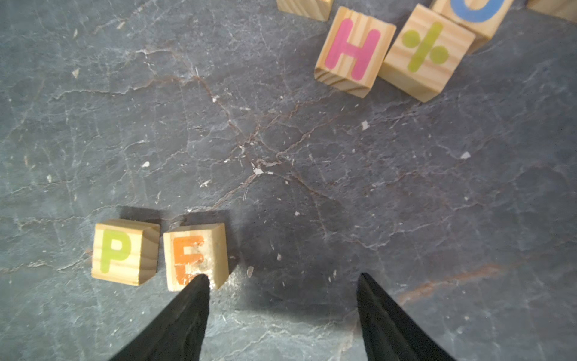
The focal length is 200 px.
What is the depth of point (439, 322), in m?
0.107
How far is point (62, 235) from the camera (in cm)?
13.3
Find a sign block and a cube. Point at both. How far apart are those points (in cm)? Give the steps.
Sign block: at (431, 44), depth ≈ 9.6 cm
Cube: at (479, 15), depth ≈ 9.4 cm
Offset in the image plane ≈ 2.4 cm
Depth offset = 9.6 - 9.4 = 0.2 cm
Straight-line distance = √(offset in the image plane² + depth offset²) = √(2.4² + 0.2²) = 2.4 cm
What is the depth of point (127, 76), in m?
0.129
